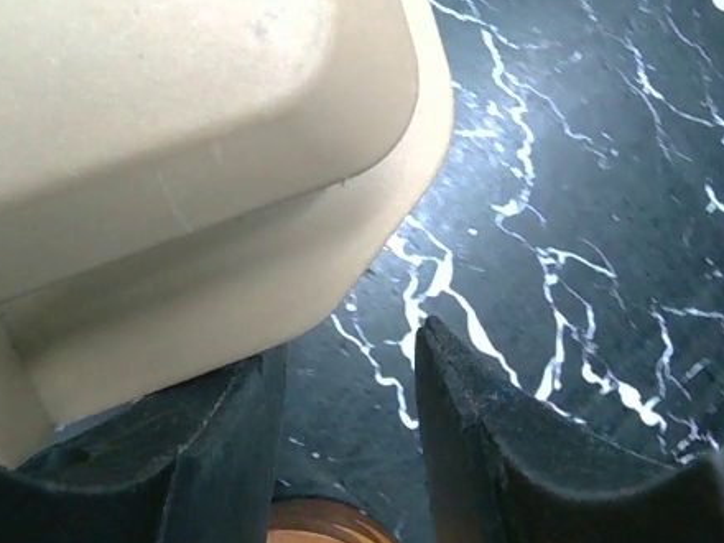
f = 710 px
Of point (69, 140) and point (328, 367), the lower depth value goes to point (69, 140).
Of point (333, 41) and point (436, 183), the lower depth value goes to point (333, 41).
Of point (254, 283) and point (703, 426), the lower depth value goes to point (254, 283).
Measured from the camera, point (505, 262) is 31.2cm away.
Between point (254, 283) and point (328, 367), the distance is 20.3cm.
